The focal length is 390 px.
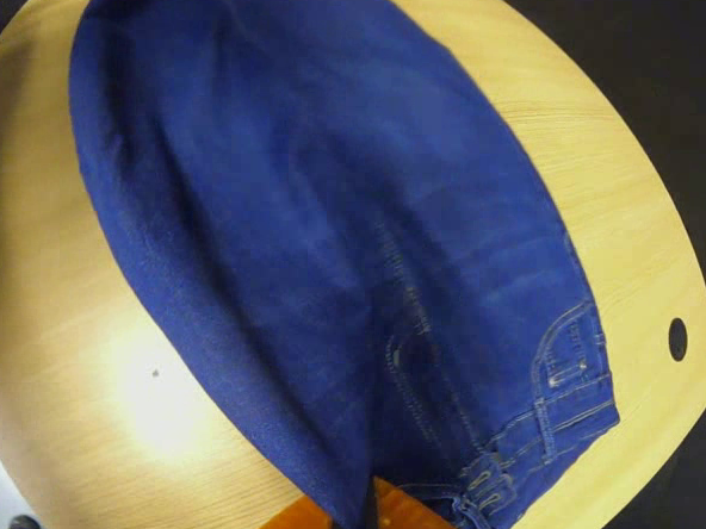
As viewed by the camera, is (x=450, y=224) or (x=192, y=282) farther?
(x=450, y=224)

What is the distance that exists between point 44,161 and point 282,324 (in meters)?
0.21

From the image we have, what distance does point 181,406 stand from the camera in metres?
0.17

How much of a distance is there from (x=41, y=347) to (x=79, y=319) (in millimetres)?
32

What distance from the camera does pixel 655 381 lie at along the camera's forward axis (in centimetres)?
27.4

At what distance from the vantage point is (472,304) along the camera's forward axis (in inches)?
8.57

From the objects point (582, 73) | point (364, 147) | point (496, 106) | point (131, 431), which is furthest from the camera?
point (582, 73)

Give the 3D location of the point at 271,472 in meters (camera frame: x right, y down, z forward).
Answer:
(-0.044, 0.124, 0.172)

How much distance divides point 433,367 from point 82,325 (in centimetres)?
19.8

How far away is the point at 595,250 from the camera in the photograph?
28.0 cm

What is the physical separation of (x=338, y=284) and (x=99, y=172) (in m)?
0.15

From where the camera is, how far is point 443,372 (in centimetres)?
20.1

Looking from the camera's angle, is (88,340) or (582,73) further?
(582,73)

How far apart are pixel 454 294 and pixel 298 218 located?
10.1 centimetres

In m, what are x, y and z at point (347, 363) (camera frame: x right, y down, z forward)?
(-0.003, 0.056, 0.184)

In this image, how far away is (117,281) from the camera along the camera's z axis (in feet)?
0.59

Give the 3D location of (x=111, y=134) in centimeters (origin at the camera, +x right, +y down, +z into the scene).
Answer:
(-13.4, -9.1, 17.4)

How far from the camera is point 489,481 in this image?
0.609ft

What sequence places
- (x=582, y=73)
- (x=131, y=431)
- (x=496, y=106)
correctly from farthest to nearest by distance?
(x=582, y=73), (x=496, y=106), (x=131, y=431)

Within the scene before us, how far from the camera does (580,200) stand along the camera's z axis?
0.29m

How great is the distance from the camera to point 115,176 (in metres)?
0.17

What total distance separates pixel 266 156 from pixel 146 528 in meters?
0.25

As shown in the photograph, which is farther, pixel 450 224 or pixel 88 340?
pixel 450 224
